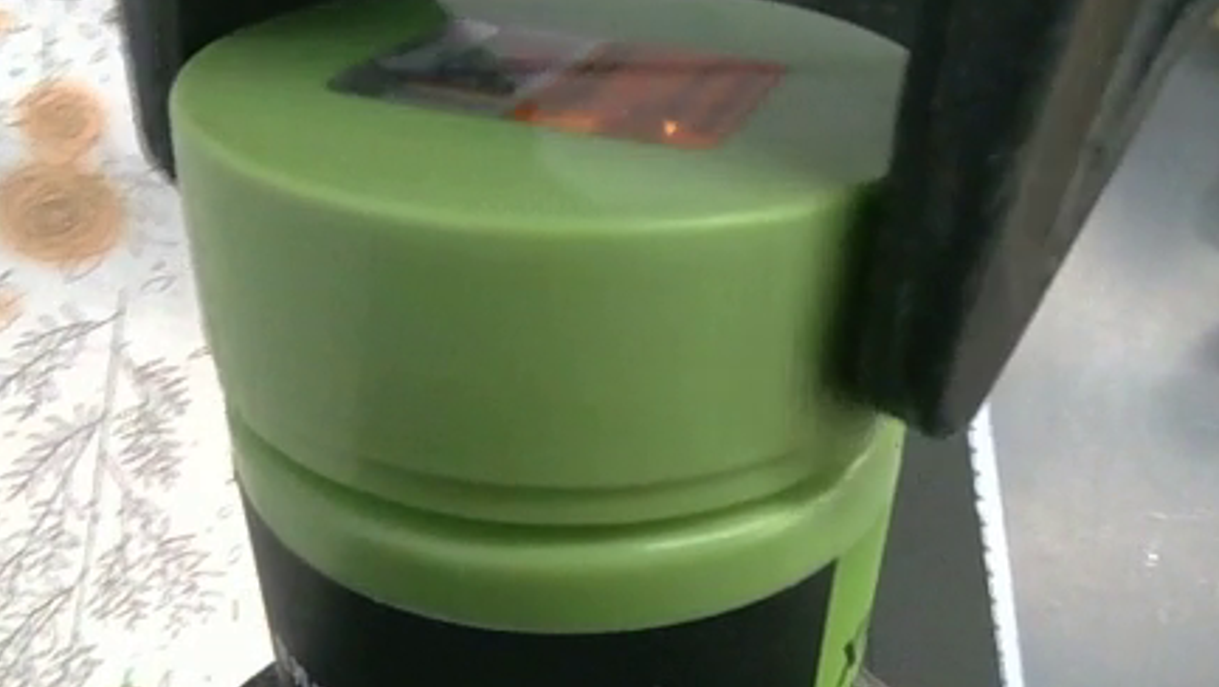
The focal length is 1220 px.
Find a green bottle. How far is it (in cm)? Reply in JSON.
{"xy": [527, 181], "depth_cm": 6.4}
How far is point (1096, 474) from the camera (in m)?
0.53
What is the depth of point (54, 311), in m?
0.41
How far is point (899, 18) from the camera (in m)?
0.41
